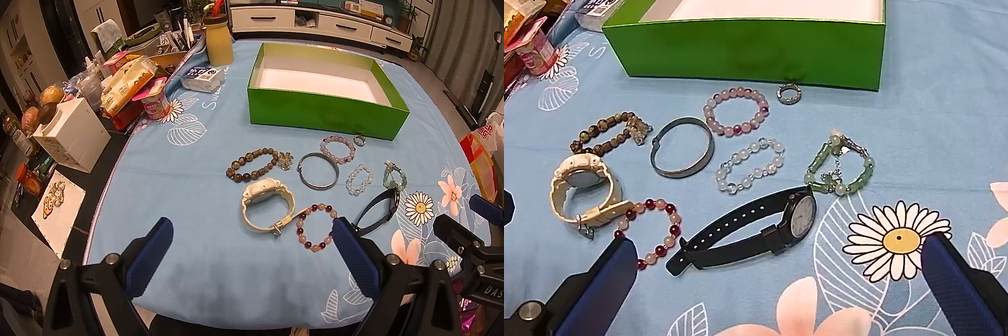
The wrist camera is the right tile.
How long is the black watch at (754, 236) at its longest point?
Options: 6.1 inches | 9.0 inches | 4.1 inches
4.1 inches
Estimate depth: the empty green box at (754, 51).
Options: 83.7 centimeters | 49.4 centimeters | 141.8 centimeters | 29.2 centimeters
29.2 centimeters
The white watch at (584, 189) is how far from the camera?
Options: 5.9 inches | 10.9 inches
10.9 inches
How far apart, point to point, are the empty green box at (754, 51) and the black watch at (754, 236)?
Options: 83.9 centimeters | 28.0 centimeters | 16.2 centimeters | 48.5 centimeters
16.2 centimeters
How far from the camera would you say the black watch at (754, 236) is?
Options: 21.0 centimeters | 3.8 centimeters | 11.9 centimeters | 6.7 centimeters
21.0 centimeters
